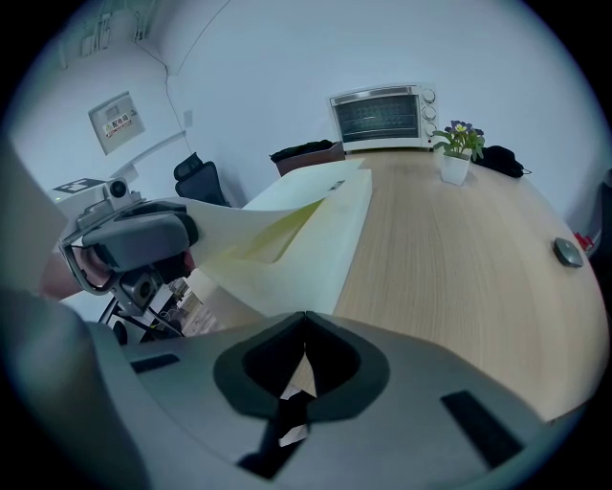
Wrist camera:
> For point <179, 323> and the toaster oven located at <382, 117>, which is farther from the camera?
point <179, 323>
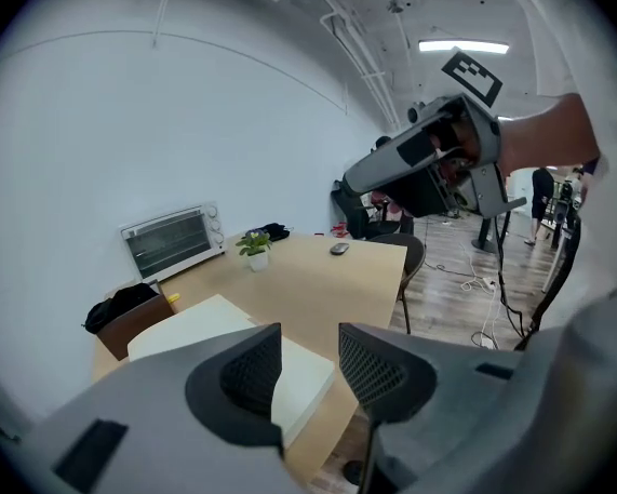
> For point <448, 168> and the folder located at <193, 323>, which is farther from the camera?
the folder located at <193, 323>
